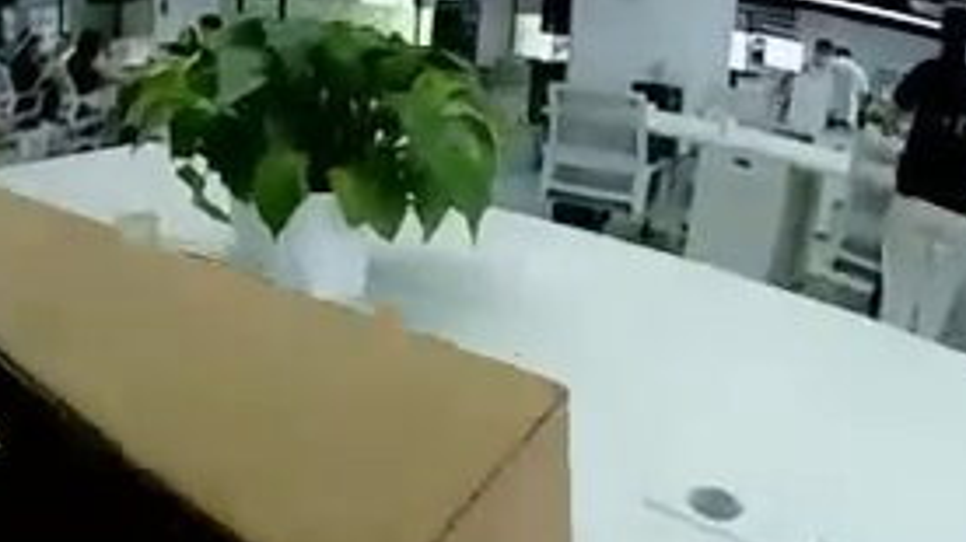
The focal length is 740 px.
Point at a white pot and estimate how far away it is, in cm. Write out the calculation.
Position in the image: (320, 257)
Opposite edges: (236, 246), (369, 246)
Apparent span = 369 - 236 = 133 px
Actual span ≈ 13.7 cm
Depth = focal length · actual span / apparent span = 740 · 13.7 / 133 = 76.2 cm
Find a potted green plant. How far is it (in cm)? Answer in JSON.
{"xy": [334, 127], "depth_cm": 62.5}
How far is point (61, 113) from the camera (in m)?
5.474
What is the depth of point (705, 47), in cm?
468.9
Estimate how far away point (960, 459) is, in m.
0.513
